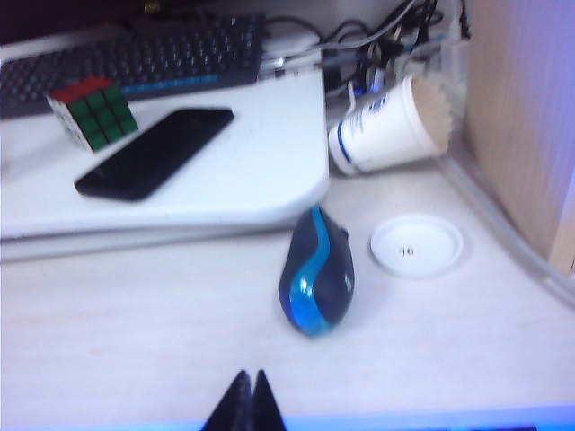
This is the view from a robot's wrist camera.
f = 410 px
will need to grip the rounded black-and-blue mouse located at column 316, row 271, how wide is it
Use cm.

That'd be about 4.7cm.

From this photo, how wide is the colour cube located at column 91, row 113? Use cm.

6.9cm or so.

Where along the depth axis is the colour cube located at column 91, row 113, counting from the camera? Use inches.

Somewhere near 16.6in.

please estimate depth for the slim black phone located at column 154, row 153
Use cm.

Around 38.4cm.

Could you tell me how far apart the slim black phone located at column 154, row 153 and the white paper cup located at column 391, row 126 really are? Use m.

0.216m or so.

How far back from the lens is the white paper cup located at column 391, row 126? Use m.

0.345m from the camera.

